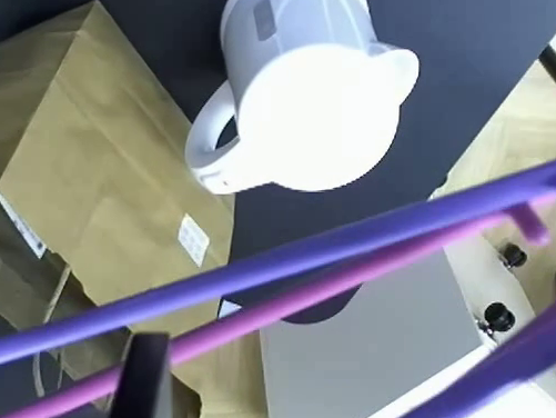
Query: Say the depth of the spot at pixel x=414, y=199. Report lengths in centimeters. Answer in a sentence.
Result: The camera is separated from the spot at pixel x=414, y=199 by 90.0 centimeters.
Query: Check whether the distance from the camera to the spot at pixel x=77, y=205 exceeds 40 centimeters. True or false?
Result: true
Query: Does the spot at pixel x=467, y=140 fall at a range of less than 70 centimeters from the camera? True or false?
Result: false
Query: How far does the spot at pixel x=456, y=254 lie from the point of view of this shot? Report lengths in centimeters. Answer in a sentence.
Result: Seen from the camera, the spot at pixel x=456, y=254 lies at a depth of 156.9 centimeters.
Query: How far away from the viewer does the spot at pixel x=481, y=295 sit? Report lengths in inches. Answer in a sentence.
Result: In camera coordinates, the spot at pixel x=481, y=295 has a depth of 59.4 inches.
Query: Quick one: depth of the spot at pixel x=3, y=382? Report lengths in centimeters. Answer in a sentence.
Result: The depth of the spot at pixel x=3, y=382 is 84.2 centimeters.
